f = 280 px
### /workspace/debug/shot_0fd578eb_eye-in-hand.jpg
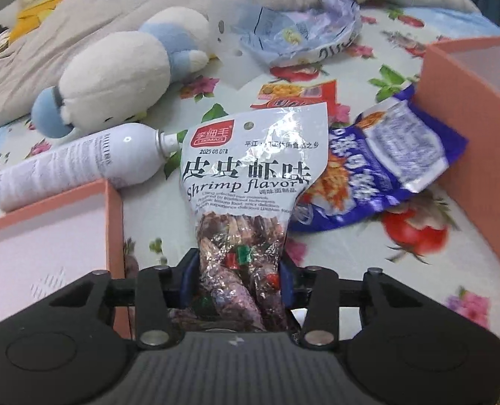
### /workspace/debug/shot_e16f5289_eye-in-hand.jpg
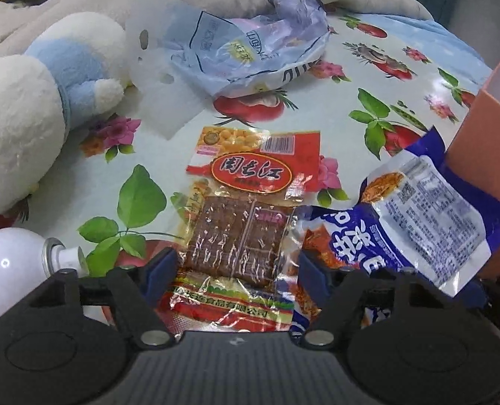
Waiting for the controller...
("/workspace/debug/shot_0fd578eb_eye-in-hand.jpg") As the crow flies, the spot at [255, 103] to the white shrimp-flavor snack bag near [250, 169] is 17.2cm.
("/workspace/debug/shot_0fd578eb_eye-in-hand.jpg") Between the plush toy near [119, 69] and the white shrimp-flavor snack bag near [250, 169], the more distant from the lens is the plush toy.
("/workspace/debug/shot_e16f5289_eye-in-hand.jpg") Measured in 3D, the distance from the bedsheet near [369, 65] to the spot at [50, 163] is 39.9cm.
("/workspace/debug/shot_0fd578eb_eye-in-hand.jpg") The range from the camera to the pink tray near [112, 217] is 21.6cm.
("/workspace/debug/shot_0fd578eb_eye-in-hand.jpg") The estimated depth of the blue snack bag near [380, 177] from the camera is 21.8cm.
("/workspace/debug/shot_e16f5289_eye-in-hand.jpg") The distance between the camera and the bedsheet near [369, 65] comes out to 33.9cm.
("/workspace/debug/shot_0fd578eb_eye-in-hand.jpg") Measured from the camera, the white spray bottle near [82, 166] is 22.1cm away.
